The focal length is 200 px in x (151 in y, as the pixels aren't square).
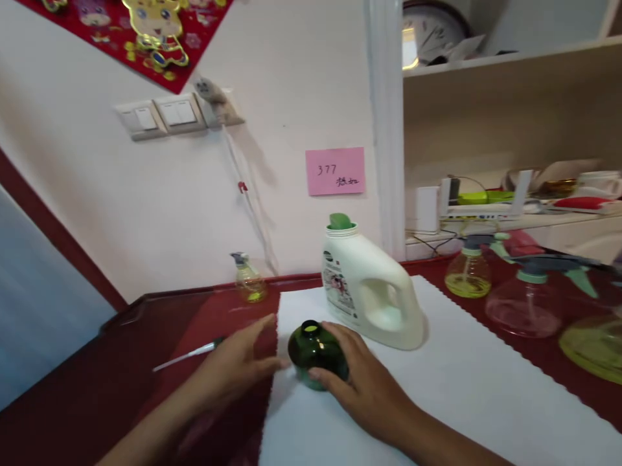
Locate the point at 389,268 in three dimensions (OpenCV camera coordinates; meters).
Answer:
(0.115, 0.070, 0.309)

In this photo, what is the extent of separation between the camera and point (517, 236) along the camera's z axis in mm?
627

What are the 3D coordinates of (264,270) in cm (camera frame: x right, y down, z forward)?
(-14.2, 15.0, 60.8)

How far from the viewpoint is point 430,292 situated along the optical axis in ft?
1.597

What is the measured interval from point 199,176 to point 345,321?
53.8cm

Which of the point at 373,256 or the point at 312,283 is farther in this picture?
the point at 312,283

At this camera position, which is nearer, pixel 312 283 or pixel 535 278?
pixel 535 278

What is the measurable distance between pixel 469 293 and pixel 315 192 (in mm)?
462

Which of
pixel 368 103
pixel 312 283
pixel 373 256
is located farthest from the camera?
pixel 312 283

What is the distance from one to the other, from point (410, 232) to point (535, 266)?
1.091ft

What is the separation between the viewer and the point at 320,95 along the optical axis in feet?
1.425

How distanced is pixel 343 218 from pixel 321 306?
0.288 metres

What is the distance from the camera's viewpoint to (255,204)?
0.518 meters

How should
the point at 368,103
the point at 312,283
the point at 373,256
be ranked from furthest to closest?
the point at 312,283, the point at 368,103, the point at 373,256

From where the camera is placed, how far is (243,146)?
0.454 m

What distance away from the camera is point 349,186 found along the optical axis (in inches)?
20.28

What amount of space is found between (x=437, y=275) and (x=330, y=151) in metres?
0.516

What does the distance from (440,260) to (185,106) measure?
2.605 feet

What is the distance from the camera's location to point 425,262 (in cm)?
60.1

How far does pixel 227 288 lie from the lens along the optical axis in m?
0.590

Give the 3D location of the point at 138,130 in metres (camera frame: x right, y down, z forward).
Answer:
(-0.374, -0.294, 0.417)

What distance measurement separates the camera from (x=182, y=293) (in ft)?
1.991

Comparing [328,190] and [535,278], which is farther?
[328,190]
